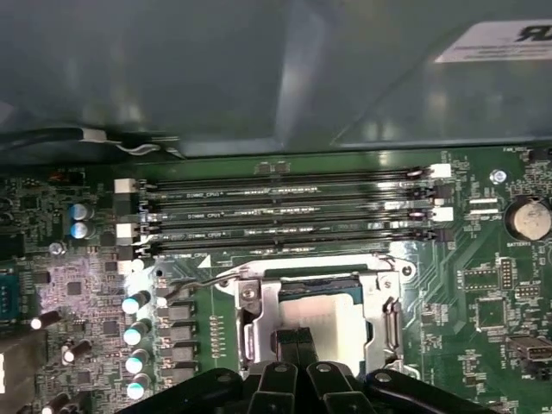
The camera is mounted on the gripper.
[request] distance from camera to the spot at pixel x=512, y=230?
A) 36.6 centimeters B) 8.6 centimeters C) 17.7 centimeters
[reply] C
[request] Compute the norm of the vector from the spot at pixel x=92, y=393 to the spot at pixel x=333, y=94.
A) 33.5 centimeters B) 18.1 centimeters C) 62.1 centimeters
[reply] B
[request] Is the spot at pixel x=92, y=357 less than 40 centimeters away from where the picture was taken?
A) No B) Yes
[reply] B
